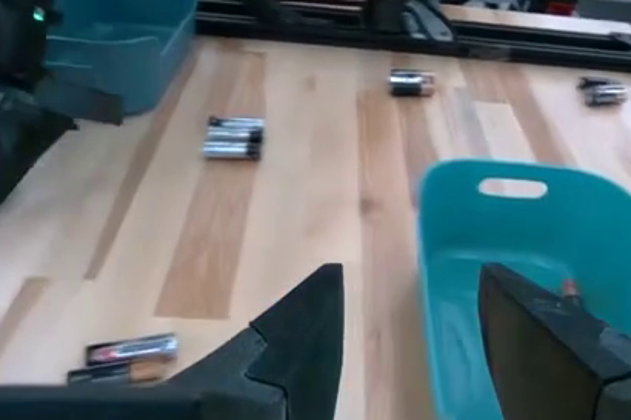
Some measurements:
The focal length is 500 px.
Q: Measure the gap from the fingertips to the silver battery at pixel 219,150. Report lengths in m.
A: Roughly 0.355 m
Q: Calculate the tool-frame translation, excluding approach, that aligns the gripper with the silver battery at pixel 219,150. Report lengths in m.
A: Left 0.133 m, then down 0.055 m
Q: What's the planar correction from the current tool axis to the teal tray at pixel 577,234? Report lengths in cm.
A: Right 14.7 cm, then down 9.4 cm
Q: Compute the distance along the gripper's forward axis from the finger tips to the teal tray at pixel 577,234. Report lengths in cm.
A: Roughly 23.4 cm
